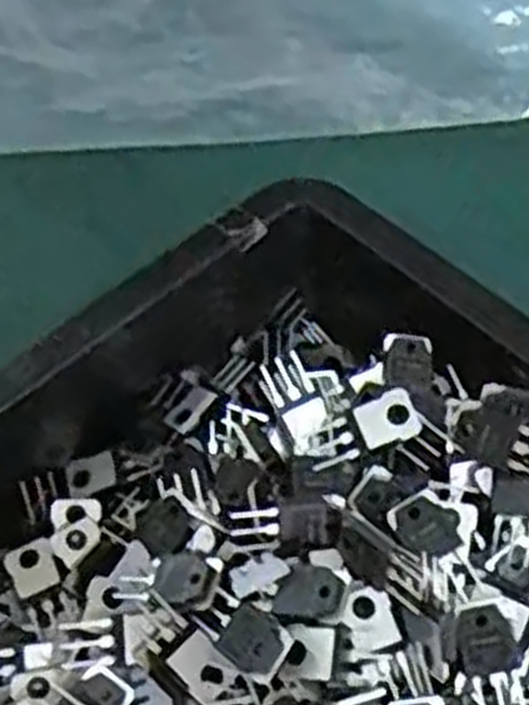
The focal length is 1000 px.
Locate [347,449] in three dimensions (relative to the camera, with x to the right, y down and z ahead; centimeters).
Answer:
(2.5, 2.9, 29.6)

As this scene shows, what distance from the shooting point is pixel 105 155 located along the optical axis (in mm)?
482

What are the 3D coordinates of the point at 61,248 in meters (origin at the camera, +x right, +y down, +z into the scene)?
(-0.092, -0.047, 0.478)

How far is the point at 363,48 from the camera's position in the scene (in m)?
0.517

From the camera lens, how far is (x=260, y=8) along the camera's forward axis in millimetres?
544

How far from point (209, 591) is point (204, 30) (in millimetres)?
346

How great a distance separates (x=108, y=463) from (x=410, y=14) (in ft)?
1.011

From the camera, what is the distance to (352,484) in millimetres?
295

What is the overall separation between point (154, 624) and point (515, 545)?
10.7cm

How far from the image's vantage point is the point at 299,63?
512mm

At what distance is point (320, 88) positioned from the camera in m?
0.497

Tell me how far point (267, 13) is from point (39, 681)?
1.218ft

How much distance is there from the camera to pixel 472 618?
26.6cm

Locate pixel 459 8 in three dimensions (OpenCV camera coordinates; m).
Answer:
(0.101, -0.175, 0.525)

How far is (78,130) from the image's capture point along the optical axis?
49.4 cm

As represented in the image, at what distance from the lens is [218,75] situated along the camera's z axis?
1.682 feet
